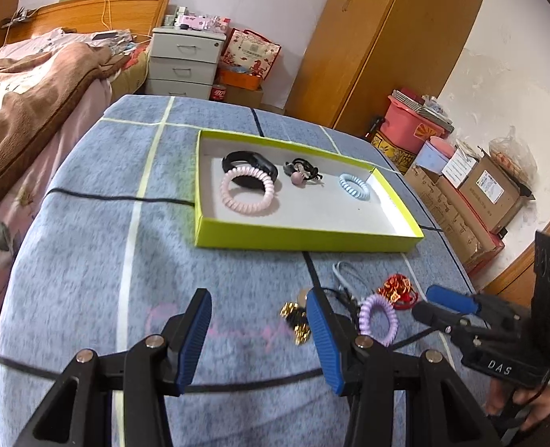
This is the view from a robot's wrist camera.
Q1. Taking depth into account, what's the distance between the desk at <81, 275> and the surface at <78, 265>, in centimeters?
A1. ~1.0 cm.

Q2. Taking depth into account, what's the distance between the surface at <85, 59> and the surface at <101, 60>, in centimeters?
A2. ~41.1 cm.

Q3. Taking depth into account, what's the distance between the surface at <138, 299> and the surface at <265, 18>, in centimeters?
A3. ~186.8 cm.

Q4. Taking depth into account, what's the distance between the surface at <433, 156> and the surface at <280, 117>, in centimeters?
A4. ~87.1 cm.

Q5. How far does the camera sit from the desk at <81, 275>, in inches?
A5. ~5.3 in.

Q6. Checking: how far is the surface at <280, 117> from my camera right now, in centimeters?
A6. ~46.2 cm.

